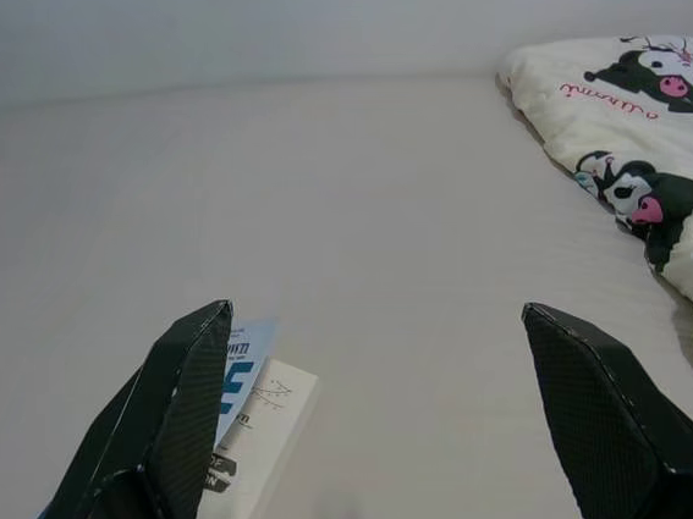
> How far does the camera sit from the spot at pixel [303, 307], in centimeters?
50 centimeters.
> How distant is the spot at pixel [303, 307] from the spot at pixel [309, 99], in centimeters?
Looks like 48 centimeters.
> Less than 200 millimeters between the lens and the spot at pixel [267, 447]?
No.
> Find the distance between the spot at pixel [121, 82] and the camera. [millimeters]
The depth is 896 millimeters.
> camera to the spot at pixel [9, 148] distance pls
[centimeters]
Its depth is about 78 centimeters.
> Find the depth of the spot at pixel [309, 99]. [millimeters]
Depth: 857 millimeters.
